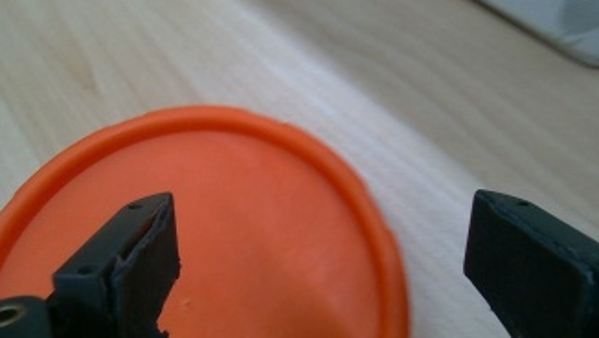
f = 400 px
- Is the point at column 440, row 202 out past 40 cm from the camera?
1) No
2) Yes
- 1
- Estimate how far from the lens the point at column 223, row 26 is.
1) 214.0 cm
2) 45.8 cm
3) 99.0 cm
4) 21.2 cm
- 4
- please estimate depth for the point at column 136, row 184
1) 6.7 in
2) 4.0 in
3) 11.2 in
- 1
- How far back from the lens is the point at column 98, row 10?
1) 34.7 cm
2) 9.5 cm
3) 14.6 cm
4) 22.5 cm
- 4
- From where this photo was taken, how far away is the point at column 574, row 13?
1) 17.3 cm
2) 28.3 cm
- 1
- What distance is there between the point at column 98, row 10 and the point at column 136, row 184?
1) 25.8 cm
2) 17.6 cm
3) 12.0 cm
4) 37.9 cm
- 3
